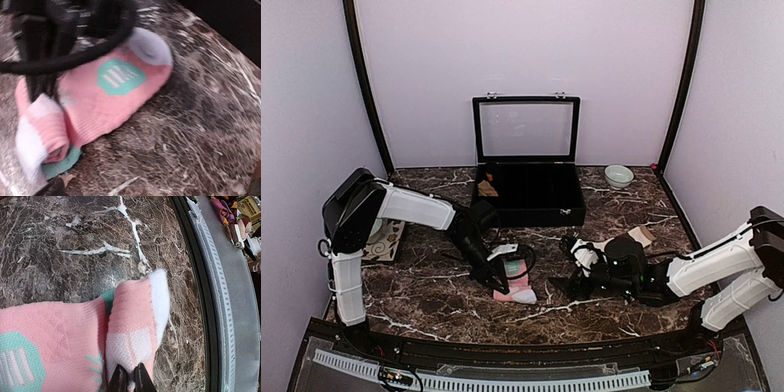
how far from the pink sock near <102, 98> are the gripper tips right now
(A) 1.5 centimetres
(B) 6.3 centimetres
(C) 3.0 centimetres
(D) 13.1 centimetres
D
